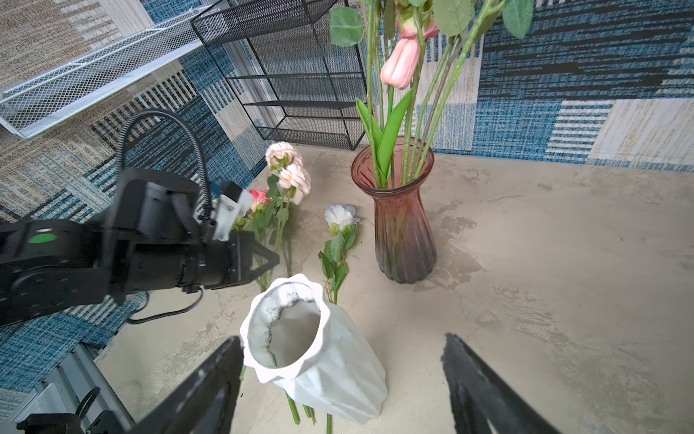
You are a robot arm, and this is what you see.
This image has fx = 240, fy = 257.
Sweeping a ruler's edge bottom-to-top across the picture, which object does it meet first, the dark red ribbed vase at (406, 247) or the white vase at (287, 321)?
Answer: The white vase.
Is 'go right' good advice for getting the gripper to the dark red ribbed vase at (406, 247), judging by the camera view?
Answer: Yes.
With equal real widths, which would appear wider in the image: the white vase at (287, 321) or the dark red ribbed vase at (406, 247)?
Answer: The white vase.
